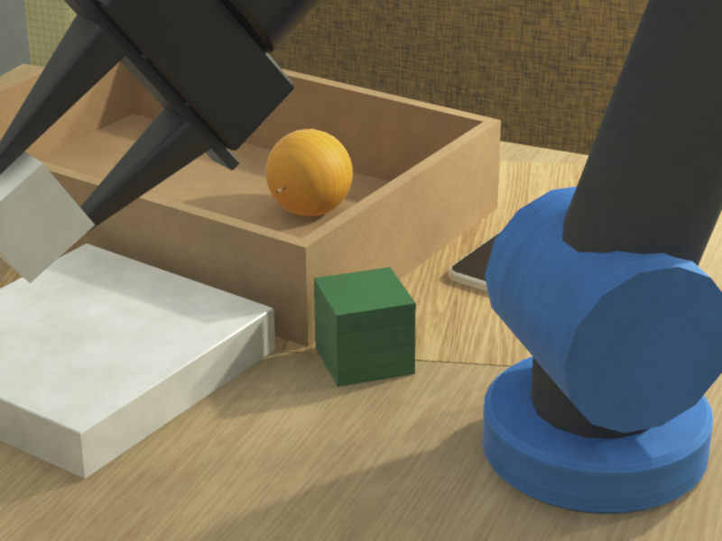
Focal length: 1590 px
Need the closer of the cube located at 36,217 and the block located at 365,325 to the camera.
The cube.
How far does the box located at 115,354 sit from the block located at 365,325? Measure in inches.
6.2 in.
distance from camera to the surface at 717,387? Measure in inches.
40.4 in.
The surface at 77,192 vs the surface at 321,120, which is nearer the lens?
The surface at 77,192.
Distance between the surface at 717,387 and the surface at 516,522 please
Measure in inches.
7.9 in.
